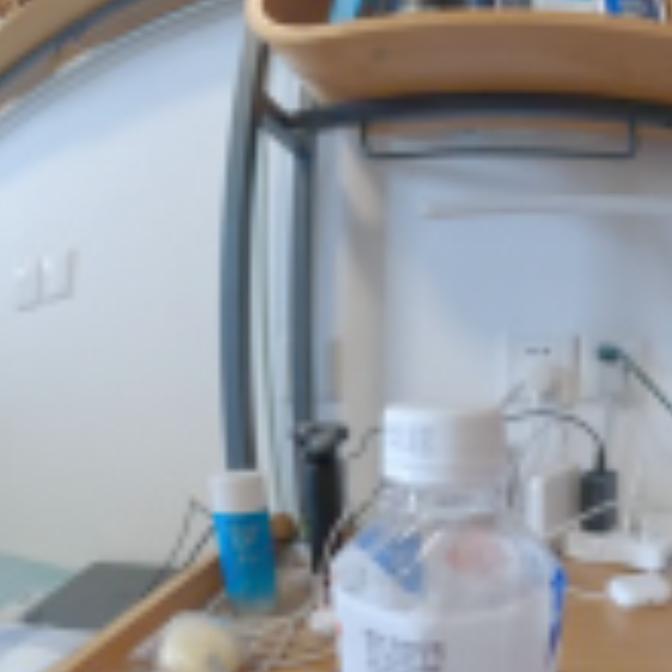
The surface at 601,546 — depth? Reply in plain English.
Maybe 18.0 inches.

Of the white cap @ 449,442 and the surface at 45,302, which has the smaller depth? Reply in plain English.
Looks like the white cap @ 449,442.

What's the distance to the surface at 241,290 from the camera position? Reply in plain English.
The depth is 19.5 inches.

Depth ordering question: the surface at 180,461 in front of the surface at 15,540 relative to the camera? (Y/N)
Y

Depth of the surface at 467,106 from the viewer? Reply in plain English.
It's about 20.4 inches away.

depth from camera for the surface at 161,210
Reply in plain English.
About 31.0 inches from the camera.

